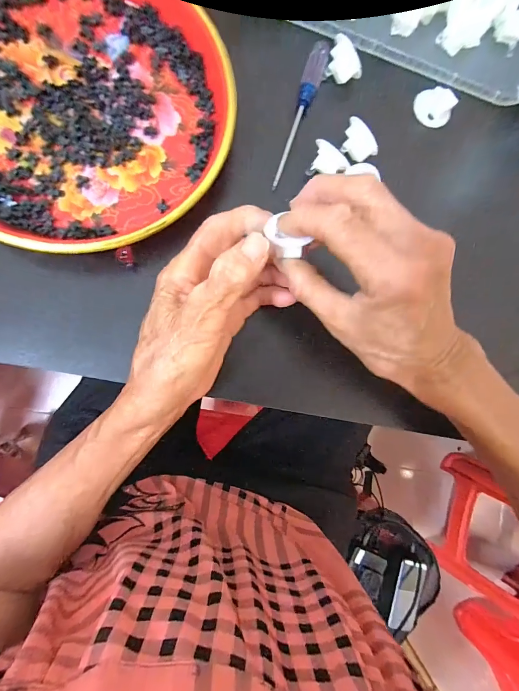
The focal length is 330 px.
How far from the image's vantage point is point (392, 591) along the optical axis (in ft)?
2.091

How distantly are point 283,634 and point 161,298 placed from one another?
224 millimetres

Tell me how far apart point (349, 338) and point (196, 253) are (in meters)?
0.104

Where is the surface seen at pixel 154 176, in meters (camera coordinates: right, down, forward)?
(-0.079, -0.127, 0.251)

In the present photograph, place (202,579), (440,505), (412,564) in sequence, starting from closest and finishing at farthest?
(202,579), (412,564), (440,505)

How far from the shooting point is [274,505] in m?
0.382

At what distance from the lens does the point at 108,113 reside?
9.68 inches

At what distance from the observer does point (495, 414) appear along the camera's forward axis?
205 mm

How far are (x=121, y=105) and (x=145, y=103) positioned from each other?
0.057 feet

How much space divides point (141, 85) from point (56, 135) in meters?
0.074

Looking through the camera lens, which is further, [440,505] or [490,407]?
[440,505]

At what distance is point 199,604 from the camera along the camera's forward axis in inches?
7.85

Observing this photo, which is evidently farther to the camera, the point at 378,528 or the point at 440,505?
the point at 440,505

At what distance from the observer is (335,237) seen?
0.550ft

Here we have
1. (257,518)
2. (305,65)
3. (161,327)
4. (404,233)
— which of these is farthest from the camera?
(257,518)

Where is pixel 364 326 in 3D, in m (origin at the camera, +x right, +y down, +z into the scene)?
(0.058, -0.010, 0.185)

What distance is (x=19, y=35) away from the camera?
0.241 meters

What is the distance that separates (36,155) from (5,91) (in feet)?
0.164

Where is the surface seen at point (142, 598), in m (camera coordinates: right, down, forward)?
(-0.070, 0.151, 0.199)

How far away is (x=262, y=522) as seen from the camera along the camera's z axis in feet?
1.123

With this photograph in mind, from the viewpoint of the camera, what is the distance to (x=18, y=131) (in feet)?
0.776

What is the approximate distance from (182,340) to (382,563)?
69.1 cm

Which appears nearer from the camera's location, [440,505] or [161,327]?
[161,327]
